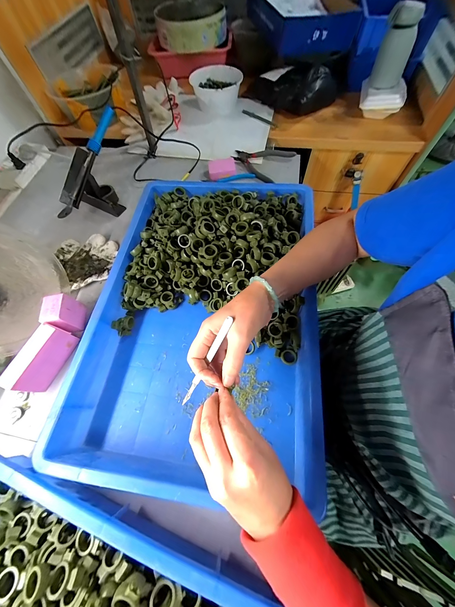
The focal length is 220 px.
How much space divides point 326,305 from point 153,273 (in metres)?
1.098

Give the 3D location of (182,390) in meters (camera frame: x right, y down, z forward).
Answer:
(-0.079, 0.151, 0.383)

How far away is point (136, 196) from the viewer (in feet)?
2.032

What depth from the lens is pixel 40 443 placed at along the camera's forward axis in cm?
29.6

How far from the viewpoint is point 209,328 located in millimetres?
269

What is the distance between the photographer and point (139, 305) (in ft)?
1.421

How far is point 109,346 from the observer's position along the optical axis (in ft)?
1.329

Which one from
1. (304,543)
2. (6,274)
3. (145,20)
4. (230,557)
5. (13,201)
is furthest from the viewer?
(145,20)

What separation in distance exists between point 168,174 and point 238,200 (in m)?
0.373

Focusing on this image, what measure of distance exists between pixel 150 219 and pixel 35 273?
9.97 inches

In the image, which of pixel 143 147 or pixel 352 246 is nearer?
pixel 352 246

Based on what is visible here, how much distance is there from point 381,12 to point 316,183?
458mm

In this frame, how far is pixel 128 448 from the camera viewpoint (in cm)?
34.6

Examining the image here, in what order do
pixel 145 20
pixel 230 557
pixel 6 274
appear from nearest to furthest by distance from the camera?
pixel 230 557 → pixel 6 274 → pixel 145 20

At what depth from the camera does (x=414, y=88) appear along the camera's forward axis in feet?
2.112

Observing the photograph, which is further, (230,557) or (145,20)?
(145,20)

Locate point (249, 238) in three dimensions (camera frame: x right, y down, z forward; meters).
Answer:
(0.039, -0.119, 0.402)

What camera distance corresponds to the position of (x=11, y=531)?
281 mm

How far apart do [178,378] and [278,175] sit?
0.637 m

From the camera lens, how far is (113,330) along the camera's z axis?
0.409 m

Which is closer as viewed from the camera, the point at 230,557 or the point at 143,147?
the point at 230,557

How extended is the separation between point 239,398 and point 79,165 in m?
0.638

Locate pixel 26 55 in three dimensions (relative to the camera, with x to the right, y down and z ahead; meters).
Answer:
(-0.601, -0.741, 0.659)
